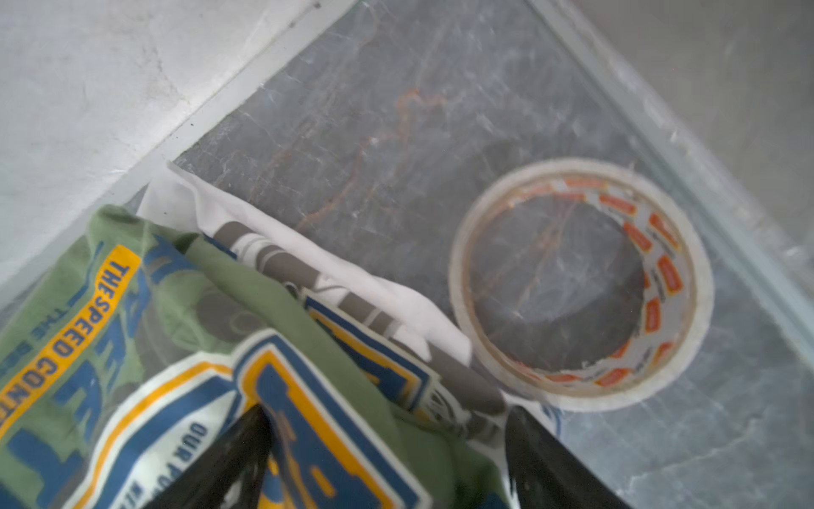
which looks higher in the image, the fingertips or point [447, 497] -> The fingertips.
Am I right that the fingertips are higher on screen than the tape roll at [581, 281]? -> No.
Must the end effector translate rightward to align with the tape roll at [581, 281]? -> Yes.
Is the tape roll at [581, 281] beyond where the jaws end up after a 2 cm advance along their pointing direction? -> Yes.
